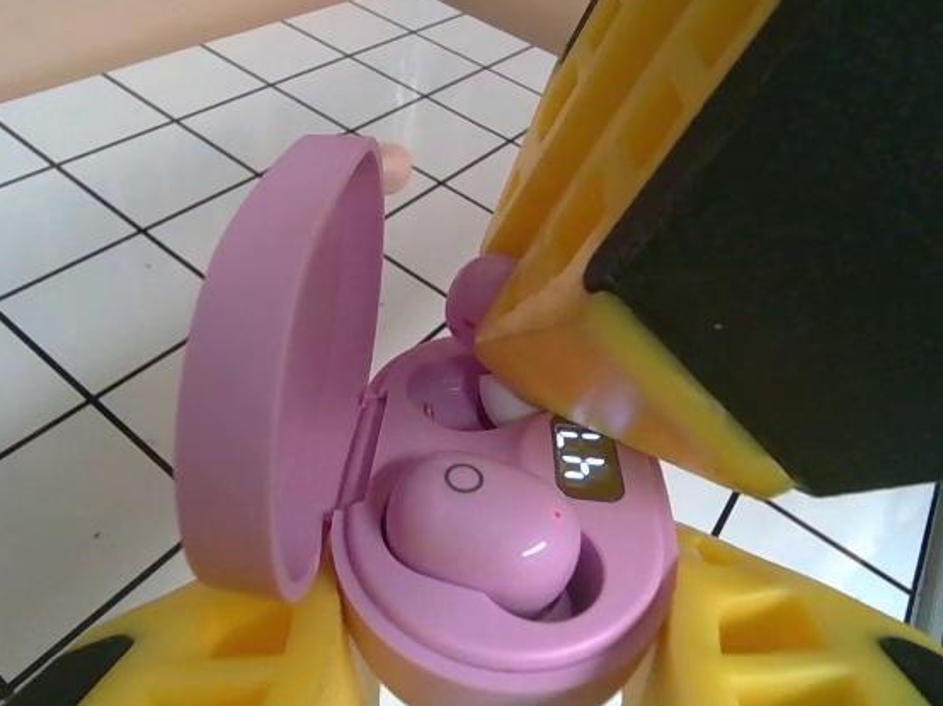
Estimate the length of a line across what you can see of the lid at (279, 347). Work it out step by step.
Physical span ≈ 4.7 cm
Endpoints: (240, 589), (315, 136)
Span in the image = √((315 - 240)² + (589 - 136)²) = 459 px
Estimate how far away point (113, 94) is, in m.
0.56
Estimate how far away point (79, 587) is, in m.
0.29
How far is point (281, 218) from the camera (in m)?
0.06
